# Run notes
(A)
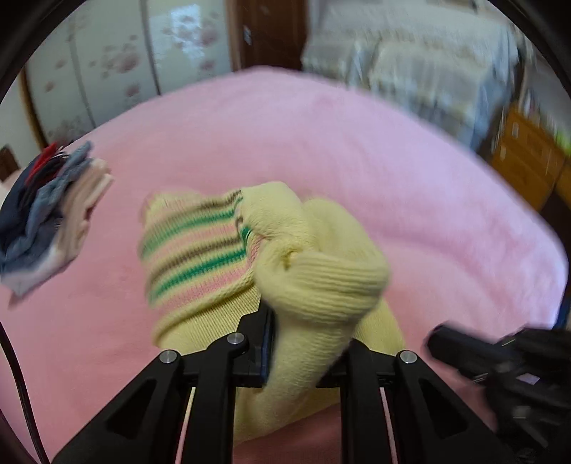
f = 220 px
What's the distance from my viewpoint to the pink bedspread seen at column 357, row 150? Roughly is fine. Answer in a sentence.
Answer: The scene depth at the pink bedspread seen at column 357, row 150 is 31 centimetres.
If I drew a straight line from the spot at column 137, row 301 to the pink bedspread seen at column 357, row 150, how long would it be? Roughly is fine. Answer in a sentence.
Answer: In the real scene, the spot at column 137, row 301 and the pink bedspread seen at column 357, row 150 are separated by 36 centimetres, point to point.
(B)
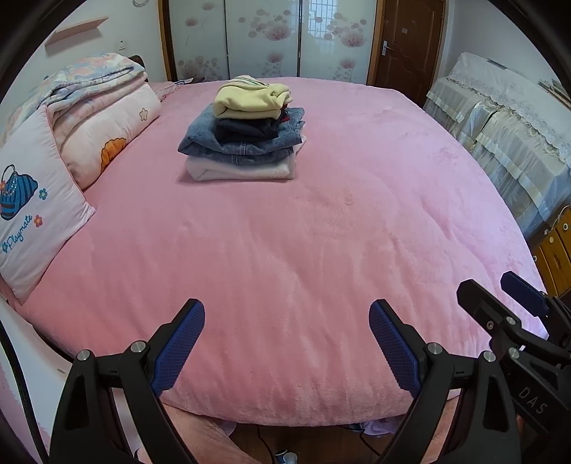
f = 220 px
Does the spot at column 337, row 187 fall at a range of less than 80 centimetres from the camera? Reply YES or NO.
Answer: YES
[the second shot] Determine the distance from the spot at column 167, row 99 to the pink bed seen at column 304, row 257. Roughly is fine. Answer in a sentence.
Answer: The 3D distance between the spot at column 167, row 99 and the pink bed seen at column 304, row 257 comes to 136 centimetres.
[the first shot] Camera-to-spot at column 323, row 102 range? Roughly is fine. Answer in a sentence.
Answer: The spot at column 323, row 102 sits 48 centimetres from the camera.
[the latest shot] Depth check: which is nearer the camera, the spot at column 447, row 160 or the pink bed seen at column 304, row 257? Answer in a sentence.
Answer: Comparing the spot at column 447, row 160 with the pink bed seen at column 304, row 257, the nearer to the camera is the pink bed seen at column 304, row 257.
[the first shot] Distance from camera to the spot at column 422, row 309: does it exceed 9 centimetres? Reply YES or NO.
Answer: YES
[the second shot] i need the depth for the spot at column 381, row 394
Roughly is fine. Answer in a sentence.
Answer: Seen from the camera, the spot at column 381, row 394 lies at a depth of 22 centimetres.
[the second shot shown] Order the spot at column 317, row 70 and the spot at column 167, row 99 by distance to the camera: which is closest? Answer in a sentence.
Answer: Comparing the spot at column 317, row 70 with the spot at column 167, row 99, the nearer to the camera is the spot at column 167, row 99.
